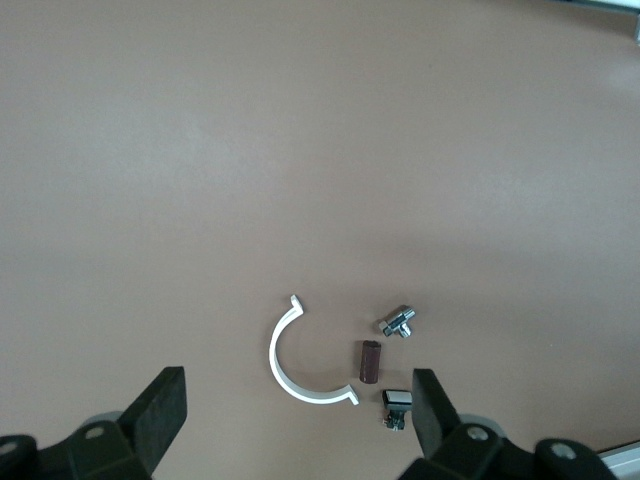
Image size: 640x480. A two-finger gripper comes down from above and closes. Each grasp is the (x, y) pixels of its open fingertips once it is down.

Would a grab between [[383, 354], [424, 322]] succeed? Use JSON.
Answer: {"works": false, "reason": "slips"}

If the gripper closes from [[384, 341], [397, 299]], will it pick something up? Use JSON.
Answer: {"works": true}

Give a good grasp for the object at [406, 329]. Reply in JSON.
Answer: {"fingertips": [[390, 308], [407, 339]]}

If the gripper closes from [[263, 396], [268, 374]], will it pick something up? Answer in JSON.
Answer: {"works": false, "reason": "misses"}

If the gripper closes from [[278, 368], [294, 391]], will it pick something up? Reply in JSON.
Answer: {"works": false, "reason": "too_narrow"}

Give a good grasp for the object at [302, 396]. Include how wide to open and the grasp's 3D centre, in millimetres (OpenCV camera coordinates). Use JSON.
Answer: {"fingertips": [[272, 379], [290, 369]], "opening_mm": 32, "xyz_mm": [-66, 206, 615]}

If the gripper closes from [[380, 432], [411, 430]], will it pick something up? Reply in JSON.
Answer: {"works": false, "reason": "misses"}

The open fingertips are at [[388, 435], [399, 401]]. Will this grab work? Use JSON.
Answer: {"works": false, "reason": "finger_hits_object"}

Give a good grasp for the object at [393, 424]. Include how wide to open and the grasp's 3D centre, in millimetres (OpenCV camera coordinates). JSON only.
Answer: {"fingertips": [[376, 407], [408, 409]], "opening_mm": 53, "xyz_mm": [113, 267, 630]}

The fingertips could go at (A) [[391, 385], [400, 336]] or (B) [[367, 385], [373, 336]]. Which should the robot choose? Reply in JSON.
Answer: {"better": "B", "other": "misses"}

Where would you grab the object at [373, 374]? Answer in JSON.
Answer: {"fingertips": [[354, 359], [383, 362]]}

